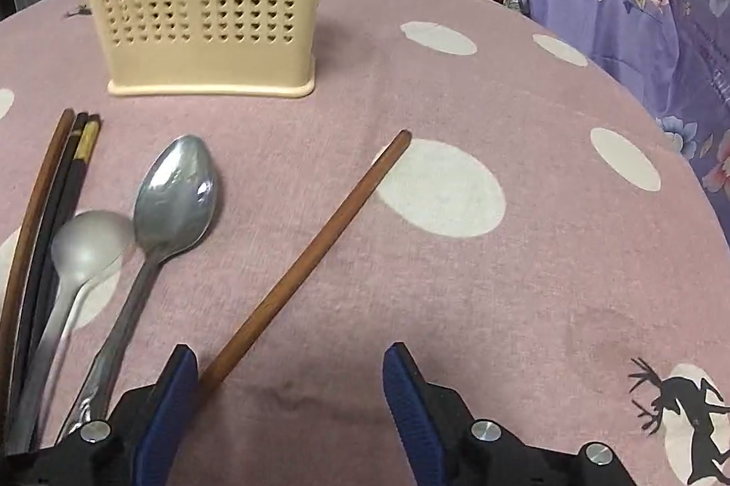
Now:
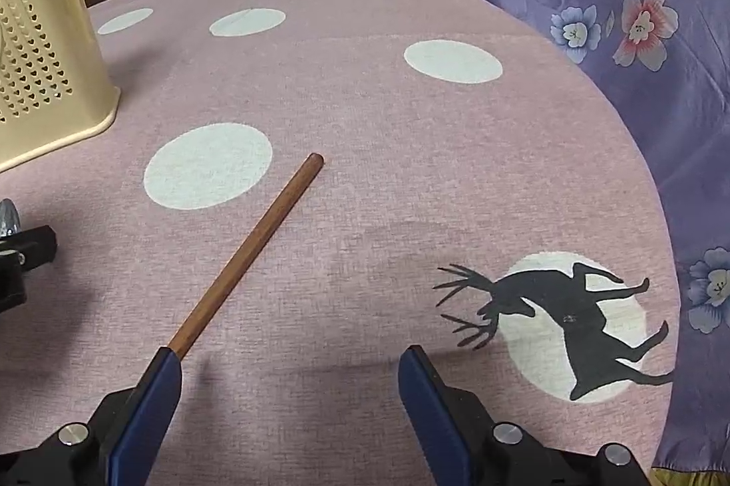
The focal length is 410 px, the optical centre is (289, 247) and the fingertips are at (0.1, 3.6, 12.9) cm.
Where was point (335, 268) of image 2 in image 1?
[568, 339]
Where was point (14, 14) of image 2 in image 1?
out of view
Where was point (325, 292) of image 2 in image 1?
[561, 361]
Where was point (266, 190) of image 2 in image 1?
[506, 239]
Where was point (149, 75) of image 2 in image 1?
[345, 54]
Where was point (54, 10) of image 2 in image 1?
out of view
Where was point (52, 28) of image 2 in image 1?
out of view
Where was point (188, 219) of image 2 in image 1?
[432, 243]
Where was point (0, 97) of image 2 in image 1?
[198, 11]
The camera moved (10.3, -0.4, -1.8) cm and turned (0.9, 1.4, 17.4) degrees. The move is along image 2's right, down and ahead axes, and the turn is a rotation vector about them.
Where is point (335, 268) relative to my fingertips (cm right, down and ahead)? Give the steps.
Same point in image 1: (568, 339)
Lens distortion: too large to triangulate
Depth by eye ~ 16.3 cm
Right of the camera = (x - centre x) * depth / focal length = (335 - 289) * 16.3 / 410 = 1.8 cm
Down from the camera = (y - centre y) * depth / focal length = (268 - 247) * 16.3 / 410 = 0.8 cm
Offset = (right, down, depth) - fingertips = (1.8, 0.8, 16.3) - (0.1, 3.6, 12.9) = (1.7, -2.8, 3.4) cm
Is that point where the fingertips would close? no
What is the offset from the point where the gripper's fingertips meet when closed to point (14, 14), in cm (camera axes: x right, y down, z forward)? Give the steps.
Same point in image 1: out of view, so can't triangulate
Depth by eye ~ 17.1 cm
Right of the camera ~ -16.2 cm
Down from the camera ~ -13.7 cm
Offset = (right, down, depth) - fingertips = (-16.2, -13.7, 17.1) - (0.1, 3.6, 12.9) = (-16.3, -17.3, 4.2) cm
Is that point where the fingertips would close? no
